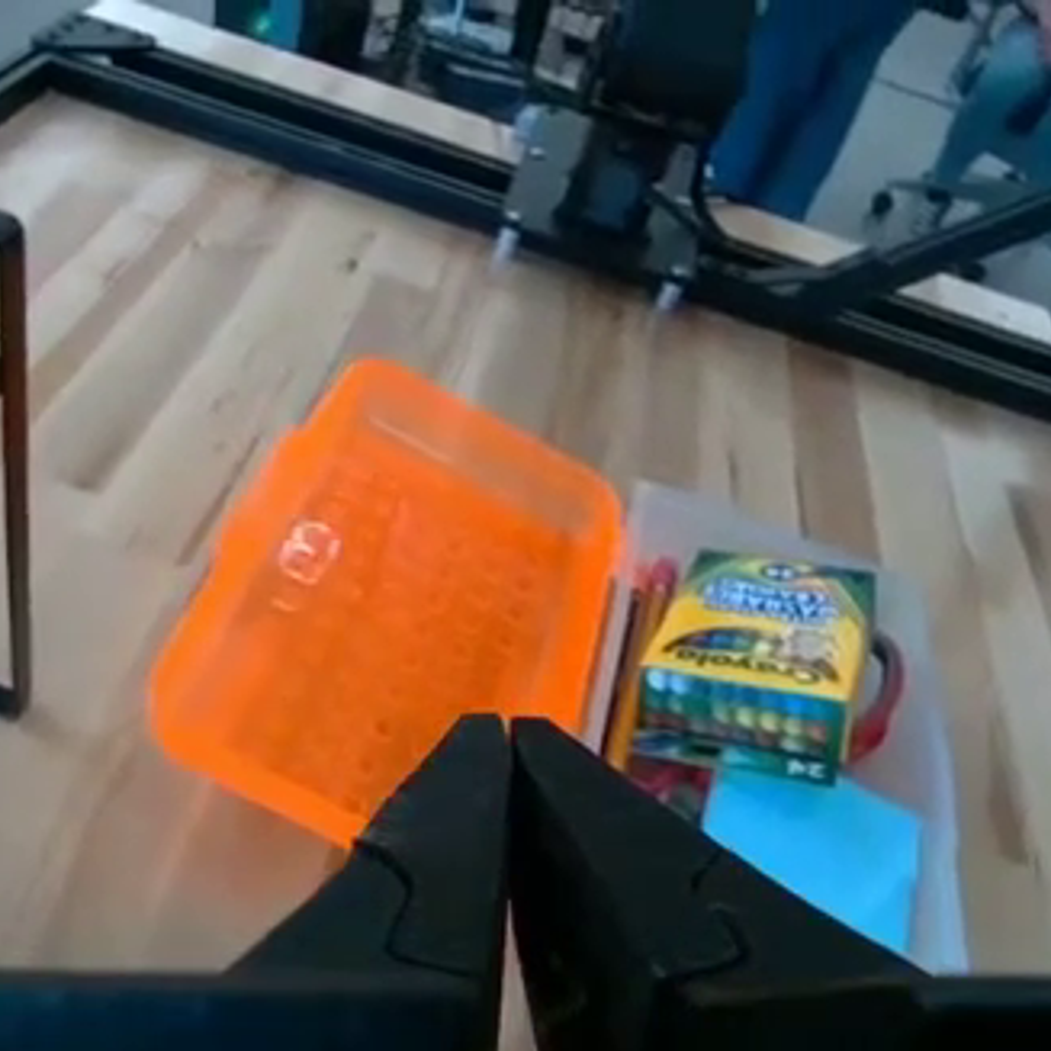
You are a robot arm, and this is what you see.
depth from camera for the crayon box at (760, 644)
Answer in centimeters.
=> 38.3 centimeters
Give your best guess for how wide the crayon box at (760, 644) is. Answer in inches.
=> 2.8 inches
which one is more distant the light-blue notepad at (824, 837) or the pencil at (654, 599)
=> the pencil
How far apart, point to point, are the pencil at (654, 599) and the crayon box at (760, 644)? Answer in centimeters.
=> 6.1 centimeters
